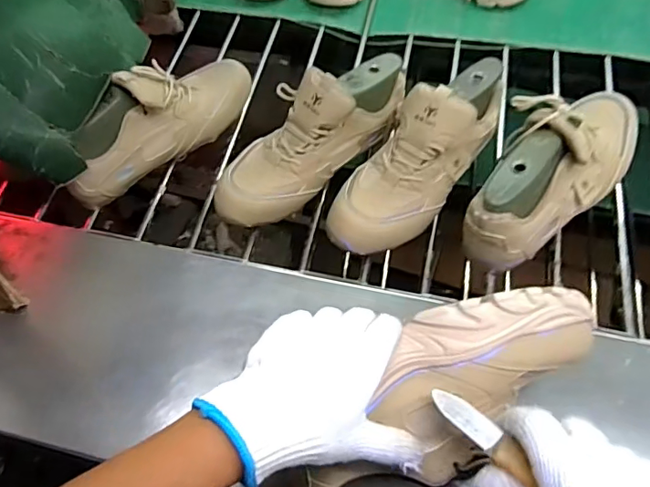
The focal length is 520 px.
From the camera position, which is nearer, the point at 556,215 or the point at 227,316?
the point at 227,316

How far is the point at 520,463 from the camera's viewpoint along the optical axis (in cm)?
37.2

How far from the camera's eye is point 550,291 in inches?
17.78

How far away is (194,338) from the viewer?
1.732 feet

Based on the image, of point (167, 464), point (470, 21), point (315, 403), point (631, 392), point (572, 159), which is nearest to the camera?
point (167, 464)

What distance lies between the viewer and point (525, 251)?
596mm

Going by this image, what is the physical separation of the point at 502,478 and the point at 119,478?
0.254 metres

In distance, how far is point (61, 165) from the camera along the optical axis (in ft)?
1.876

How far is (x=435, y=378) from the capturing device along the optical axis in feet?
1.420

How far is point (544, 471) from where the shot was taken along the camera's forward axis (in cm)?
34.2

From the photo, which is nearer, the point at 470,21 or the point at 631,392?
the point at 631,392

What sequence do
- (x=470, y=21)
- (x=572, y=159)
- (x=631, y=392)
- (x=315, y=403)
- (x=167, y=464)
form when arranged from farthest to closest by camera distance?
(x=470, y=21)
(x=572, y=159)
(x=631, y=392)
(x=315, y=403)
(x=167, y=464)

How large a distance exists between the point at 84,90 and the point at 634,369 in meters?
0.667

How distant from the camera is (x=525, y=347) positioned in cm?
44.3

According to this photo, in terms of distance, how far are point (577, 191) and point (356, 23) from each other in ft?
1.462

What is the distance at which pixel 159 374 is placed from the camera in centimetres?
50.7

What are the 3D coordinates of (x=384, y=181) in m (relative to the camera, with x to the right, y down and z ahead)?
(0.064, -0.069, 0.605)

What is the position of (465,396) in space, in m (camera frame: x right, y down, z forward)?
(0.110, 0.123, 0.435)

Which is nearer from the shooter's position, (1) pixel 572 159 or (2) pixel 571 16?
(1) pixel 572 159

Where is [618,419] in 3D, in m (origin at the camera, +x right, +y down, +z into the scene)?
(0.263, 0.162, 0.515)

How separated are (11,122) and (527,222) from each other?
0.559m

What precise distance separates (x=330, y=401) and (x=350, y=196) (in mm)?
286

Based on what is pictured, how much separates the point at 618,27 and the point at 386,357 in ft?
2.351
